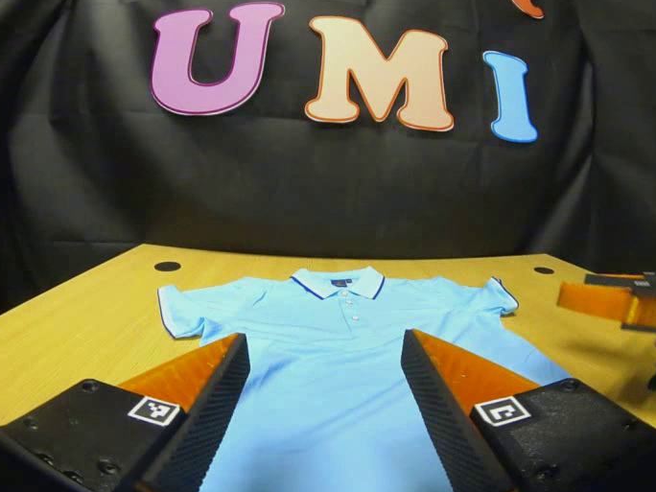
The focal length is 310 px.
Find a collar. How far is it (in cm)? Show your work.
Position in the image: (365, 284)
Opposite edges: (296, 282), (383, 282)
Apparent size = 383 - 296 = 87 px
True size ≈ 14.4 cm
Distance = focal length × true size / apparent size = 310 × 14.4 / 87 = 51.3 cm
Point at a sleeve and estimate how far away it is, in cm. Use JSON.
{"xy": [196, 310], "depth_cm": 35.6}
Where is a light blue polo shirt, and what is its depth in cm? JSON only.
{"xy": [332, 410], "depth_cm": 19.3}
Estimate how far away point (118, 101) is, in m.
0.58
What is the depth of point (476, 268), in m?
0.58
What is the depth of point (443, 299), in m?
0.43
